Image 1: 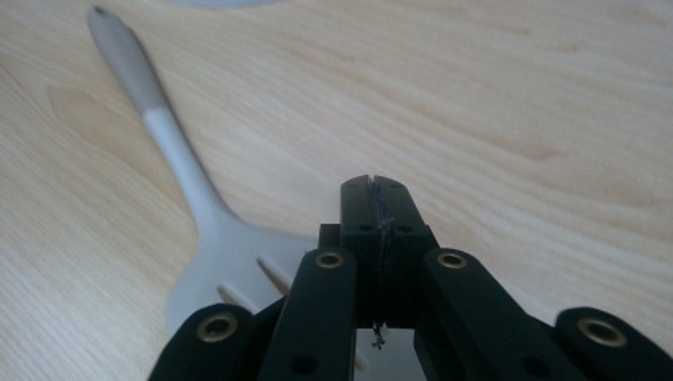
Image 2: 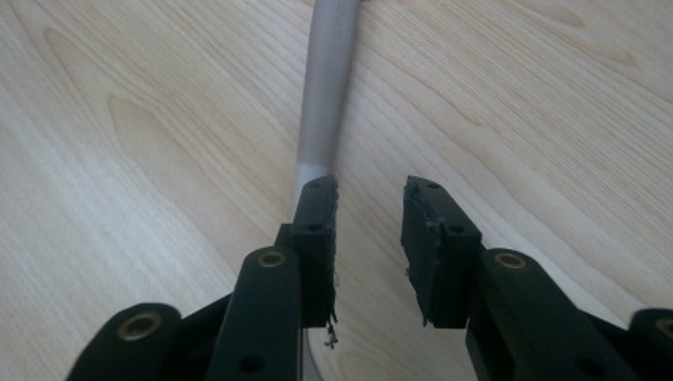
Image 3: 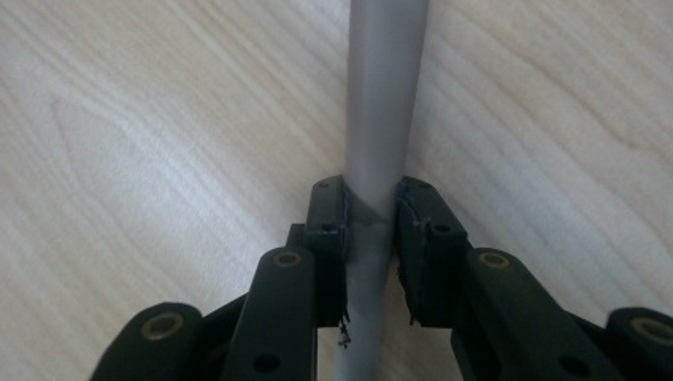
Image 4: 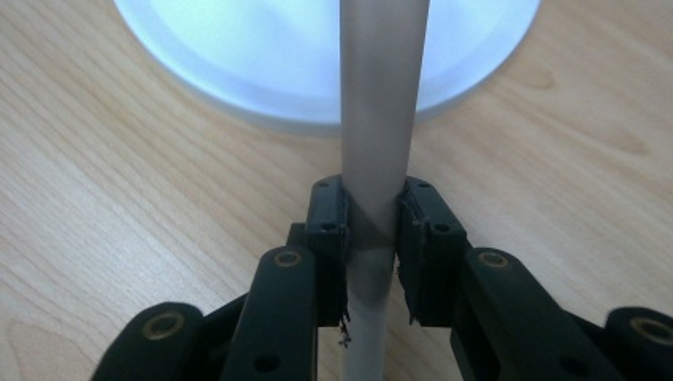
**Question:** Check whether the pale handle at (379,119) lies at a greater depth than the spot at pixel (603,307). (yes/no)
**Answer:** no

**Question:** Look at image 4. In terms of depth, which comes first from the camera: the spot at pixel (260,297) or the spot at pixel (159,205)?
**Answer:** the spot at pixel (260,297)

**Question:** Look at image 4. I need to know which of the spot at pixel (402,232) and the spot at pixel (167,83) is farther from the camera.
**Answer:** the spot at pixel (167,83)

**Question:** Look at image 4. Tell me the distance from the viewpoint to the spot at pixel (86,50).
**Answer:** 0.153 m

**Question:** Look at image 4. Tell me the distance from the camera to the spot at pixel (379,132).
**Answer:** 0.076 m

